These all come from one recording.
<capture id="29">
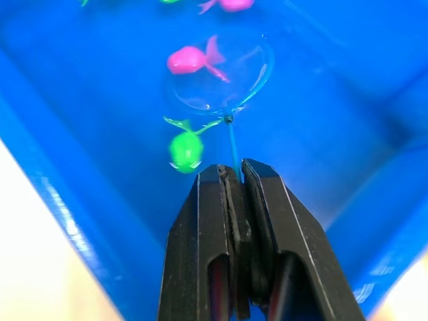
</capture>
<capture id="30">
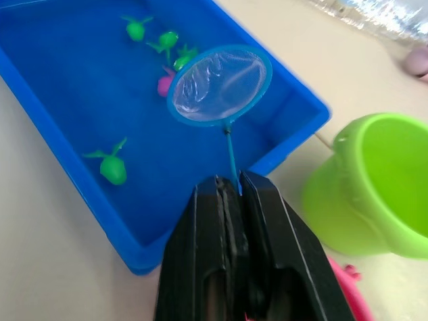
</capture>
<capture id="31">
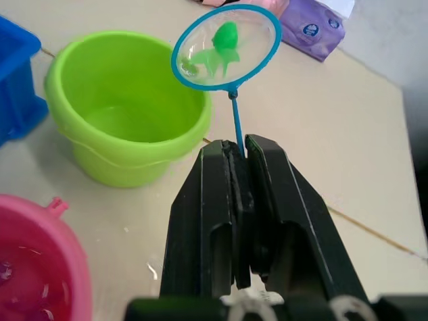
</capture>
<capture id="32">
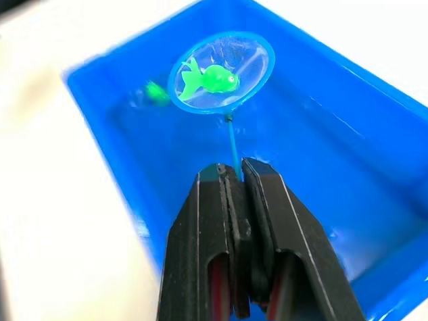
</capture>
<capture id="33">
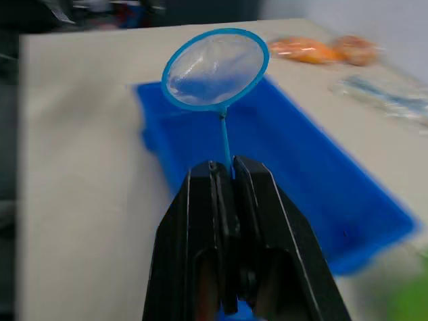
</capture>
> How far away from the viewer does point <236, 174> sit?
7.9 cm.
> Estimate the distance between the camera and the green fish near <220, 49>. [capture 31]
17.0 cm.
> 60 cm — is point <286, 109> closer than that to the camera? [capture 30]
Yes.
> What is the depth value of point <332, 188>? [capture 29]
15.1 cm.
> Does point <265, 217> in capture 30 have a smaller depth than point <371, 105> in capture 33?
Yes.
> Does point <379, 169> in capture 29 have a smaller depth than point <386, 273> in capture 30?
Yes.
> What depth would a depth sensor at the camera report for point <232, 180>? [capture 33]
7.8 cm.
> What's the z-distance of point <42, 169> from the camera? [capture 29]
9.9 cm.
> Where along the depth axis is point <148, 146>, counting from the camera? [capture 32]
24.9 cm.
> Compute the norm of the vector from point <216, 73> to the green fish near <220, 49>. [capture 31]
1.6 cm.
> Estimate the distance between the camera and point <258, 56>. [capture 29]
17.5 cm.
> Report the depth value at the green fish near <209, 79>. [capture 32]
18.5 cm.
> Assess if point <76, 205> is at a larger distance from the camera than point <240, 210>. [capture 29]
Yes.
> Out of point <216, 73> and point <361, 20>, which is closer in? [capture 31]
Point <216, 73>.
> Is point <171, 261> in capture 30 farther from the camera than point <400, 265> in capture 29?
No.
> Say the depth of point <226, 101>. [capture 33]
16.3 cm.
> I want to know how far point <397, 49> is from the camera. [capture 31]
51.4 cm.
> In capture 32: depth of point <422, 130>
15.8 cm.
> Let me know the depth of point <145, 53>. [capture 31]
21.5 cm.
